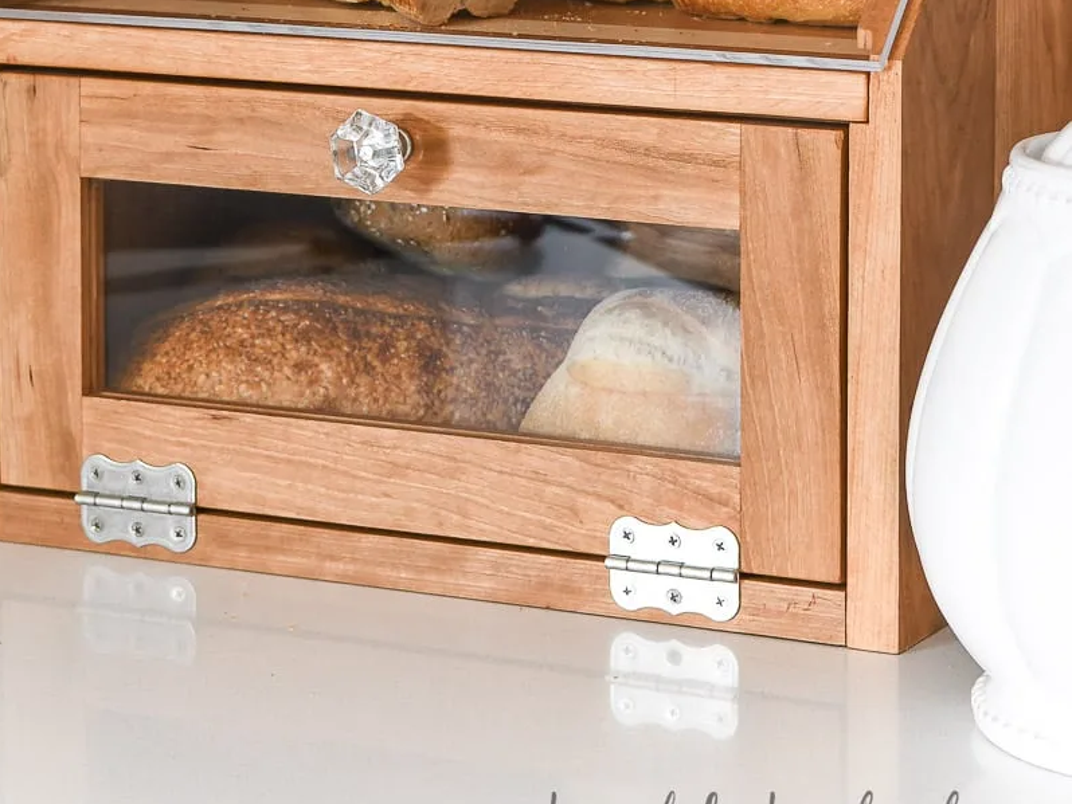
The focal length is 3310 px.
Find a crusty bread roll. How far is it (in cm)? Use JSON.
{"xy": [352, 355], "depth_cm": 132.3}
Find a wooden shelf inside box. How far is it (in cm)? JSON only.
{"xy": [527, 19], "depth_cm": 133.2}
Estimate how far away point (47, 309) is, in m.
1.35
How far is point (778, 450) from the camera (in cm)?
124.4
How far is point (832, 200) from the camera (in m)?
1.23
